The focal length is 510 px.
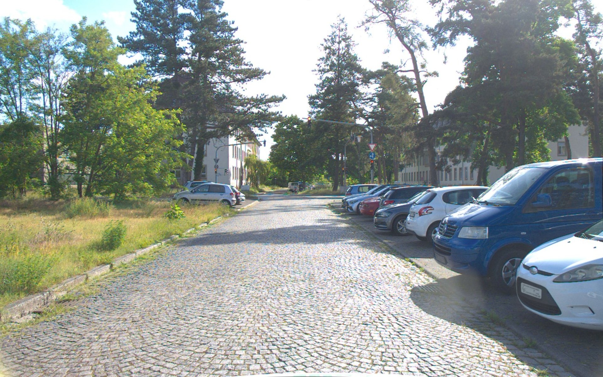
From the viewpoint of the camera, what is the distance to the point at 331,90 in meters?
73.8

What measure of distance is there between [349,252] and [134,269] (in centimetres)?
464

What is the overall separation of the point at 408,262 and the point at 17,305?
722 centimetres

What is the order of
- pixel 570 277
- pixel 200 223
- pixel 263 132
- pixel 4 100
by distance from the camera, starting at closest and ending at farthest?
pixel 570 277 < pixel 200 223 < pixel 4 100 < pixel 263 132

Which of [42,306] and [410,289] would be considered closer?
[42,306]

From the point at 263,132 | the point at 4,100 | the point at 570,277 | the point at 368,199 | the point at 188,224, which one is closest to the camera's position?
the point at 570,277

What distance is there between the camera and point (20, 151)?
92.1ft

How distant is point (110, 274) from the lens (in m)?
9.36

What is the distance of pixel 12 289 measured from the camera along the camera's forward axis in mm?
6995

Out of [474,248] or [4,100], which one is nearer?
[474,248]

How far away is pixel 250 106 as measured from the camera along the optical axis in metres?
51.4

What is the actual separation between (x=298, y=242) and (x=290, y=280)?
518 cm

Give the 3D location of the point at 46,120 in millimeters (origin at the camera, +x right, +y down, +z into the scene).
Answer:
(-14803, -3523, 28891)

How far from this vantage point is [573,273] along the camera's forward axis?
537 centimetres

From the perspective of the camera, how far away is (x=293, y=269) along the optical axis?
30.0 ft

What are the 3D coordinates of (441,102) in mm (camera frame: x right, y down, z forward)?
(9342, -5462, 35043)

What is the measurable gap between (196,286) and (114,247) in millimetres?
4115

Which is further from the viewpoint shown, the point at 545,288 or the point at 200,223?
the point at 200,223

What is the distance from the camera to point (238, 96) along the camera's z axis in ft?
170

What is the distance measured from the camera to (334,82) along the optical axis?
76.1 meters

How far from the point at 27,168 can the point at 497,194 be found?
2471cm

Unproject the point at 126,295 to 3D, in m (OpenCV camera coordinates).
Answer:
(-2.63, 1.53, 7.39)

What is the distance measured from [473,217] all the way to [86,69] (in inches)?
1170
